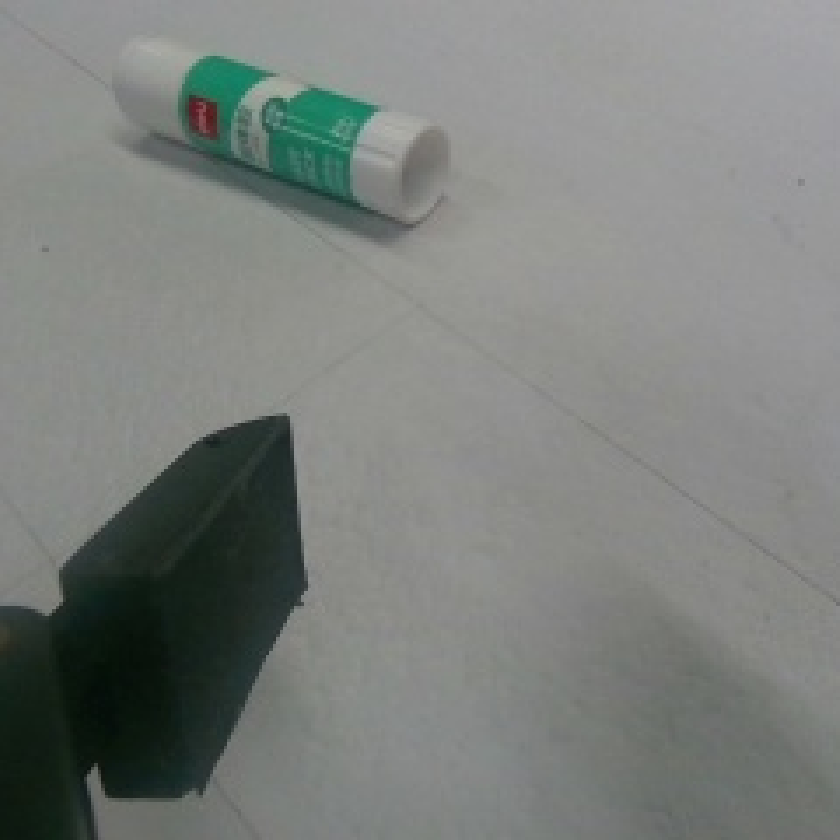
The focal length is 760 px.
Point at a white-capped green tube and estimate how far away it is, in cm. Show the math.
Position in the image: (355, 148)
Opposite edges: (265, 170), (294, 81)
Span in the image = √((294 − 265)² + (170 − 81)²) = 94 px
True span ≈ 2.4 cm
Distance = focal length × true span ÷ span in the image = 760 × 2.4 ÷ 94 = 19.4 cm
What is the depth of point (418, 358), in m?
0.17
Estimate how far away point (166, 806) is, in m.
0.12
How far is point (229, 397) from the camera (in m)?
0.17
